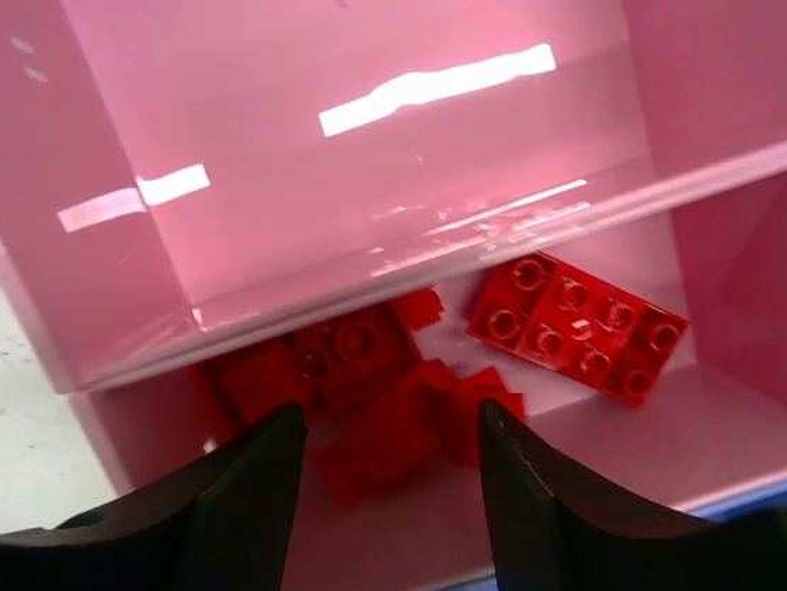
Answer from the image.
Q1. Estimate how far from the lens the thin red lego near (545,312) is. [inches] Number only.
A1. 6.5

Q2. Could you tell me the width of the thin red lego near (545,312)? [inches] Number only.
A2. 1.2

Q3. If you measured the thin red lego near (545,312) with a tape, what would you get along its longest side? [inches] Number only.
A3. 2.4

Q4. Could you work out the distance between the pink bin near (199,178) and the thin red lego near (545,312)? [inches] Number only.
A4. 4.5

